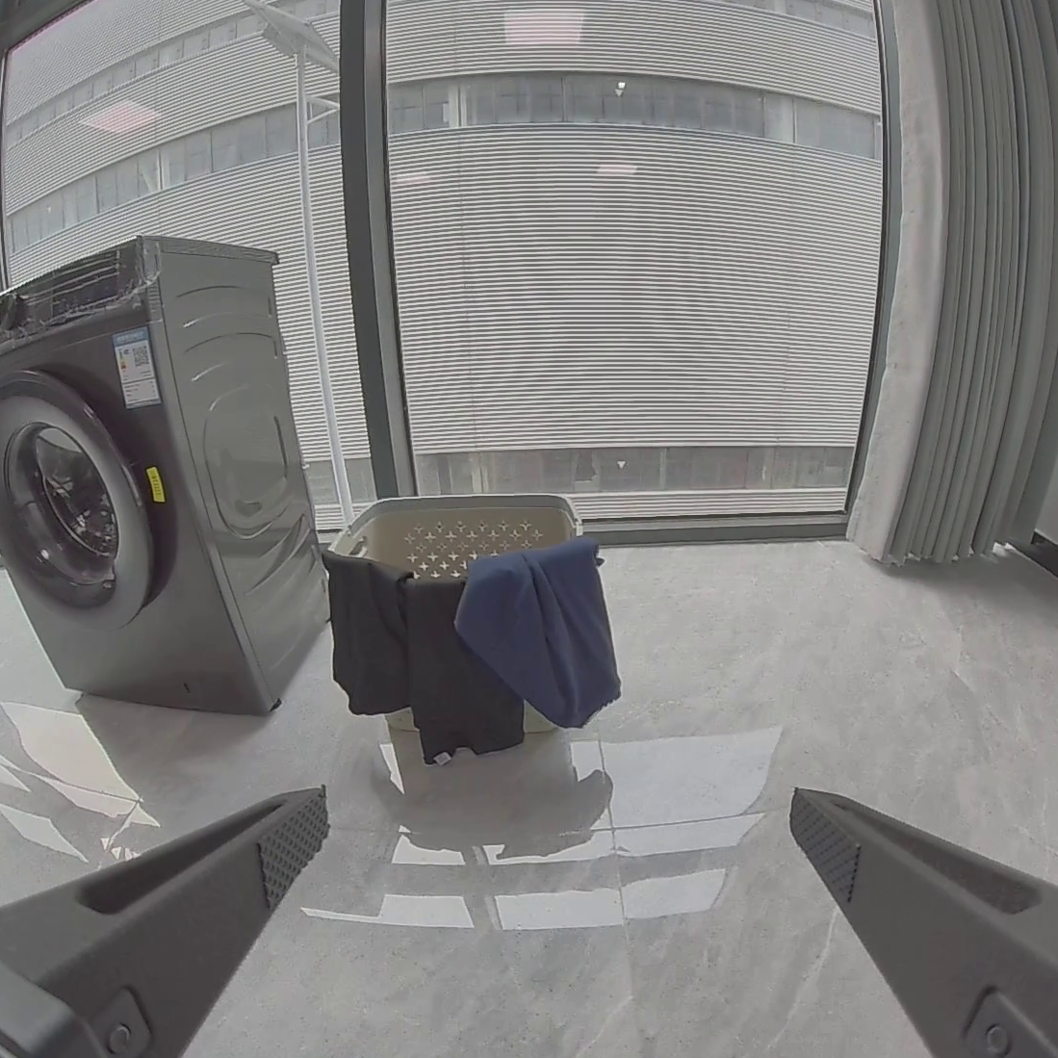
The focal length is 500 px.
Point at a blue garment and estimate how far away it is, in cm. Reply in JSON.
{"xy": [535, 618], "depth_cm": 65.3}
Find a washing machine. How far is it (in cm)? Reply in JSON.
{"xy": [117, 392], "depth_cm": 57.5}
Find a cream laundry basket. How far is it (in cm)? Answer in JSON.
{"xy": [425, 536], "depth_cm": 92.6}
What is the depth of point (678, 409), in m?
1.421
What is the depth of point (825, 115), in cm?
103.6
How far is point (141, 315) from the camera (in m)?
0.532
